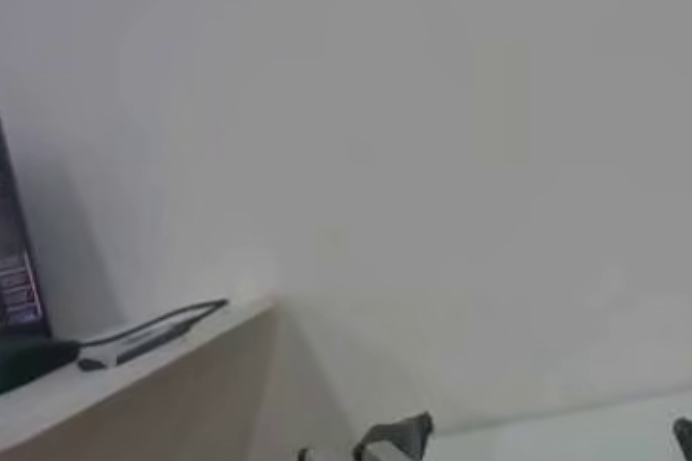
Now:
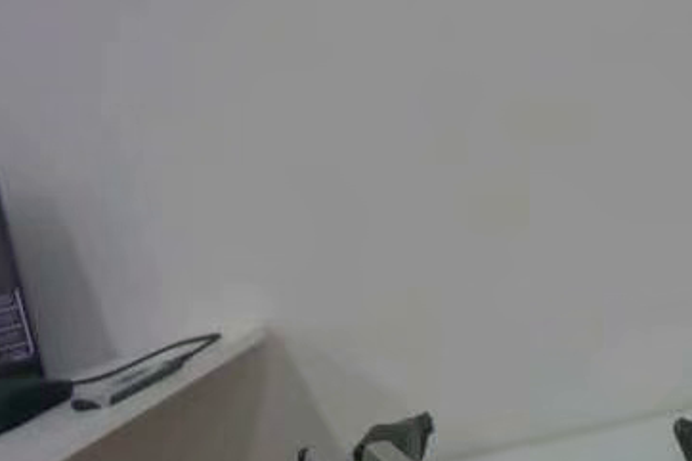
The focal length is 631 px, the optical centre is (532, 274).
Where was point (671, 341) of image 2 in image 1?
[683, 317]
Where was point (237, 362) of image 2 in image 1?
[245, 328]
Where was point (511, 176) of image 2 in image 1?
[524, 146]
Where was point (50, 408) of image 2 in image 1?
[57, 367]
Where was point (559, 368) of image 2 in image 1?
[568, 342]
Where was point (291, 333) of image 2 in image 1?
[299, 301]
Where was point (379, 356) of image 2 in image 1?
[387, 326]
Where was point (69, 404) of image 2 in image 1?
[76, 364]
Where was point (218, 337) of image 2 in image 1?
[225, 303]
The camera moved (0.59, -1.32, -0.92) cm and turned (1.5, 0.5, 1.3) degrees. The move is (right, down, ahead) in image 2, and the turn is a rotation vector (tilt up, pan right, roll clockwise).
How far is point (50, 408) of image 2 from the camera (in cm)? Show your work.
Same point in image 1: (57, 367)
Lens distortion: too large to triangulate
Depth by eye: about 53.5 cm
